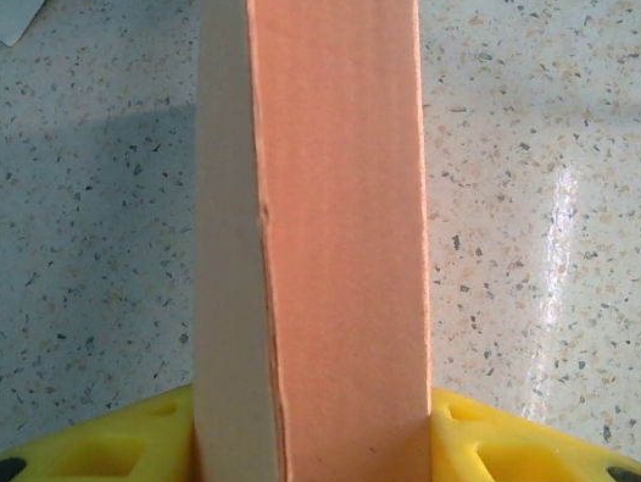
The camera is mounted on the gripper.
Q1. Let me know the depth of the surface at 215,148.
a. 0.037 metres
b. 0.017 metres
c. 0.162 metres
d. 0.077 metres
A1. d.

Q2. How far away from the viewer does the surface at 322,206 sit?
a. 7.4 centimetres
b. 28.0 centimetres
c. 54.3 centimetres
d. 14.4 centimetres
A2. a.

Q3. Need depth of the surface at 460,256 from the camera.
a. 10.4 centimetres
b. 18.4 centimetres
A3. b.

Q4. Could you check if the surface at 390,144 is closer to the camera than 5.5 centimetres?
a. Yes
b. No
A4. b.

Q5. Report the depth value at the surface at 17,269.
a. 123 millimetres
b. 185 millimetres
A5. b.

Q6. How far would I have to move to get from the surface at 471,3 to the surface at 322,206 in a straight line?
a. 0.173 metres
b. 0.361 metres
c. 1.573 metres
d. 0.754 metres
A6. a.

